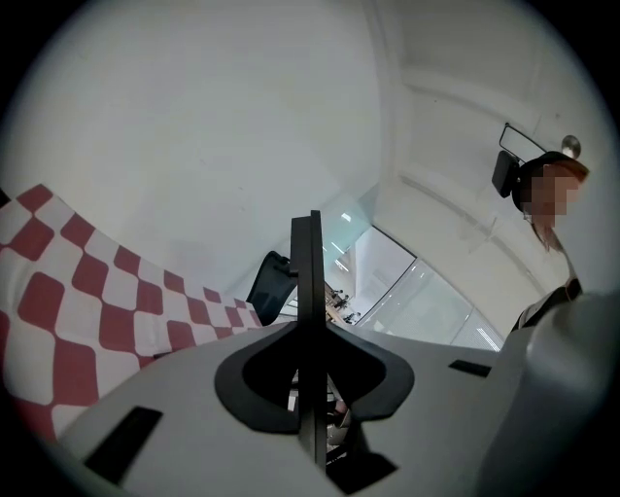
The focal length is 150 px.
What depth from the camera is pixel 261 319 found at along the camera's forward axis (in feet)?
3.487

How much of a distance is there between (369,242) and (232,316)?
2.634 metres

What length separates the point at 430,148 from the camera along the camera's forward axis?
1.600 metres

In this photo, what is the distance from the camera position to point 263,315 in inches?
42.02

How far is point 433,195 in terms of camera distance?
2079 millimetres

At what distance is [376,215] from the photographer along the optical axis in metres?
2.371

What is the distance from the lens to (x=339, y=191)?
55.28 inches

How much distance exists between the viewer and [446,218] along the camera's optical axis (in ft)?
6.470

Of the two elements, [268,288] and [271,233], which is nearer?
[268,288]

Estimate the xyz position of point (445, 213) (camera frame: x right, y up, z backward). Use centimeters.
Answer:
(238.2, 62.6, -200.6)

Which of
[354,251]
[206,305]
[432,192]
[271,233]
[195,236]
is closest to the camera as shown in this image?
[206,305]

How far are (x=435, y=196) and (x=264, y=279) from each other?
2996 mm

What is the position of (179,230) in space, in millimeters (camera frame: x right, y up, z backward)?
(-799, 110, -724)

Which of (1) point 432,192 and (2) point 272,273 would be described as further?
(1) point 432,192

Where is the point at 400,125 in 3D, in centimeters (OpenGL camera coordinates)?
(129.5, 176.3, -154.3)

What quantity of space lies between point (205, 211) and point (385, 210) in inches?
101.05

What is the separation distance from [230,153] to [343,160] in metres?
0.937

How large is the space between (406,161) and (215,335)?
10.452ft

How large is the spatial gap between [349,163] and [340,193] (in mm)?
299

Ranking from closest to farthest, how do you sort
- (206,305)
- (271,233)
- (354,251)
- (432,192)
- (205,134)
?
1. (206,305)
2. (205,134)
3. (271,233)
4. (432,192)
5. (354,251)

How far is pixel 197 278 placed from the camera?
3.225 ft

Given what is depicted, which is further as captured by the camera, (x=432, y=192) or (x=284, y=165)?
(x=432, y=192)

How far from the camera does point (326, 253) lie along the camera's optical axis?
197.8 centimetres
